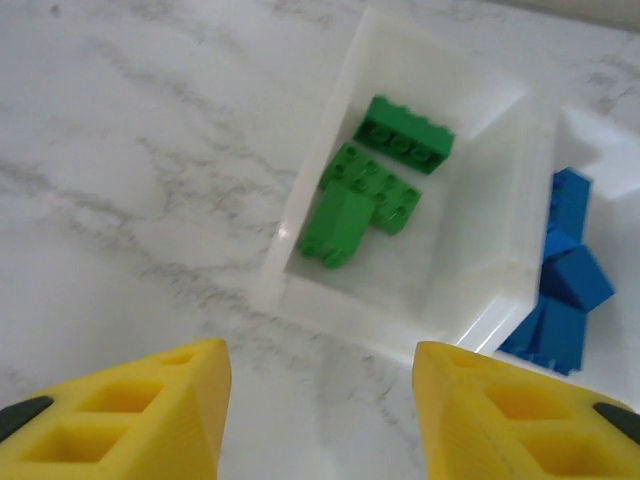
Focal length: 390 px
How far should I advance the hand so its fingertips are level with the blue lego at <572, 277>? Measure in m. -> 0.146 metres.
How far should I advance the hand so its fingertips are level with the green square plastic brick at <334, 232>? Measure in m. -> 0.133 metres.
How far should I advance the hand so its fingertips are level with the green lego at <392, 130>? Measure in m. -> 0.196 metres.
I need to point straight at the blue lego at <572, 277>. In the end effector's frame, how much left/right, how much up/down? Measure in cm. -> To line the gripper up with the blue lego at <572, 277> in its own frame, it should move 16.5 centimetres to the right and 7.7 centimetres down.
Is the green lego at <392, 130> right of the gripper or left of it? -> Right.
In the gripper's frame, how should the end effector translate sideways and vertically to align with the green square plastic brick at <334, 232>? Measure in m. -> It's 0.006 metres to the right and 0.037 metres down in the gripper's frame.
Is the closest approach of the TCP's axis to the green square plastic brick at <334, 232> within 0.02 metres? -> no
